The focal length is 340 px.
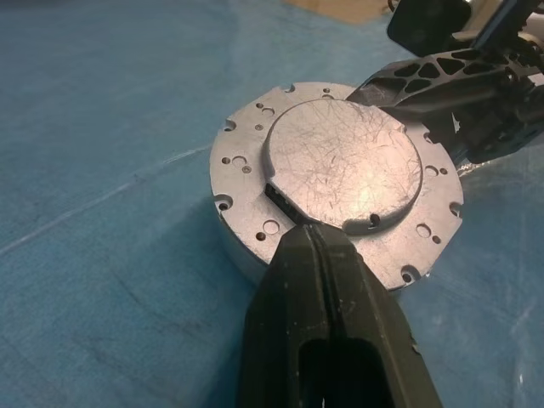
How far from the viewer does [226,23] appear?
0.39 metres

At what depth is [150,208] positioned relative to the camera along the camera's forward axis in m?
0.16

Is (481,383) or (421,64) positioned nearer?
(481,383)

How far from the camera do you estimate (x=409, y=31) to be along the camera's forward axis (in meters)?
0.22

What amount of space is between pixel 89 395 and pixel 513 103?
0.20m

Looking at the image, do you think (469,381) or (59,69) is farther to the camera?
(59,69)

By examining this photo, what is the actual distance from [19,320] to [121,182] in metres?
0.08

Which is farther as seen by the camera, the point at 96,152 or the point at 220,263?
the point at 96,152

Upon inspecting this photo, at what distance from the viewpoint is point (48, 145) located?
0.18 m

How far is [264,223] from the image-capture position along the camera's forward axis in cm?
10.9

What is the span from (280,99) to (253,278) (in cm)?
7.4

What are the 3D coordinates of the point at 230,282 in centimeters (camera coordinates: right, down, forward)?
(-1.7, 3.1, 13.4)

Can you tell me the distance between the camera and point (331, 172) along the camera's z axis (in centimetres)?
11.5

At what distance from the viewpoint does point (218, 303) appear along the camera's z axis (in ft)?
0.42

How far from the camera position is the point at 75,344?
10.9 centimetres

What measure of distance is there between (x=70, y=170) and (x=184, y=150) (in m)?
0.06

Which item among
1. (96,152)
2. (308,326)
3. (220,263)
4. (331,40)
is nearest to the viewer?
(308,326)

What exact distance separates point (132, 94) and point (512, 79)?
8.88 inches

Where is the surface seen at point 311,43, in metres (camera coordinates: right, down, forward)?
(0.044, -0.188, 0.380)

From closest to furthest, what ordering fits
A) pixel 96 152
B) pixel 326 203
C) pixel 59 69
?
pixel 326 203 < pixel 96 152 < pixel 59 69

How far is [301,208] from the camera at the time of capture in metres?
0.11

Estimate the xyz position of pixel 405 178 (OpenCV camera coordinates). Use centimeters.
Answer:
(4.7, -1.0, 11.8)

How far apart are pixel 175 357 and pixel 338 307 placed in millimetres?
73
